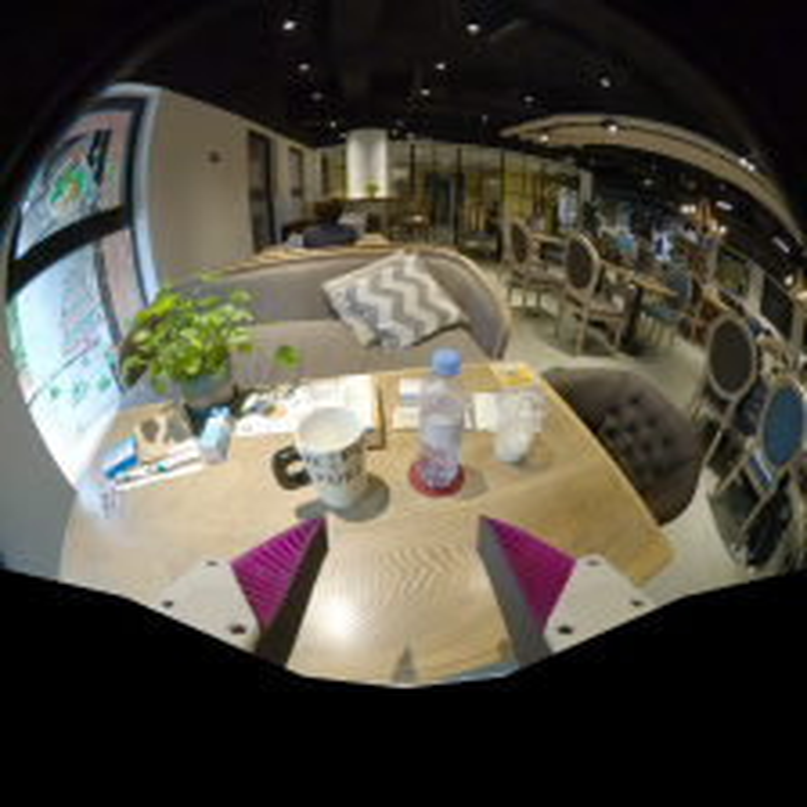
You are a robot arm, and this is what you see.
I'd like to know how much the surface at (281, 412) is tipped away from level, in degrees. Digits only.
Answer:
0
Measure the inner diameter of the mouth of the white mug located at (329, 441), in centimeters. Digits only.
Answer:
8.3
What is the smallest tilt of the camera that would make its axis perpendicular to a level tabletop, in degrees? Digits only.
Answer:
52
